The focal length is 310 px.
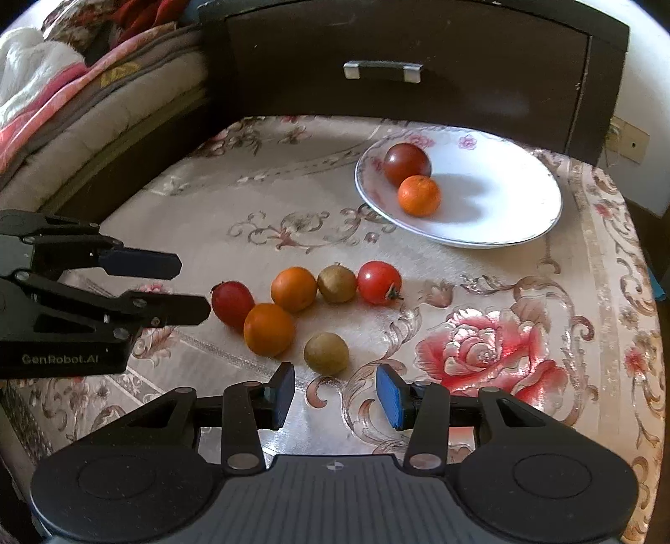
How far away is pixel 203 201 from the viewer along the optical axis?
31.4 cm

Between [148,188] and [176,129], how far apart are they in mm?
119

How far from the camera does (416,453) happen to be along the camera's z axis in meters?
0.059

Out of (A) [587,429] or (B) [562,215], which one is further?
(B) [562,215]

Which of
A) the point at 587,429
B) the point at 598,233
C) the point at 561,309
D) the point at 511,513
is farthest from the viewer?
the point at 598,233

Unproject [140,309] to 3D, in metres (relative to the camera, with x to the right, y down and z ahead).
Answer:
(-0.092, 0.007, 0.124)

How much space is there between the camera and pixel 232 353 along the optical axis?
0.670ft

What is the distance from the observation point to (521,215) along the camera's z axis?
0.226 m

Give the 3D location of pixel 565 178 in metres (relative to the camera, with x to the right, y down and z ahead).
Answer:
(0.261, -0.133, 0.266)

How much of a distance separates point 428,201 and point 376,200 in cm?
4.2

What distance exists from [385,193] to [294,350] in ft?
0.508

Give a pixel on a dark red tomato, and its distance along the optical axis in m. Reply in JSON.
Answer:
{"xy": [407, 163], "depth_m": 0.243}

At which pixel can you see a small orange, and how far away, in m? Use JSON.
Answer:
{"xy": [419, 196], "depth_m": 0.228}

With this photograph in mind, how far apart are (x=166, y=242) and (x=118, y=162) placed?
0.177 metres

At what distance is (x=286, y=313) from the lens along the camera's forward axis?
19.8 centimetres

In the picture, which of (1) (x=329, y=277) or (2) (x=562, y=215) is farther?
(2) (x=562, y=215)

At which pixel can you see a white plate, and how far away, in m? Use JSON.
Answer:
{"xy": [502, 200], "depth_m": 0.247}

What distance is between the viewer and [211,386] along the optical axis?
0.624 feet

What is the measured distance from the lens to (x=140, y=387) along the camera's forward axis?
0.630 ft

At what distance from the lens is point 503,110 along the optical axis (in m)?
0.270
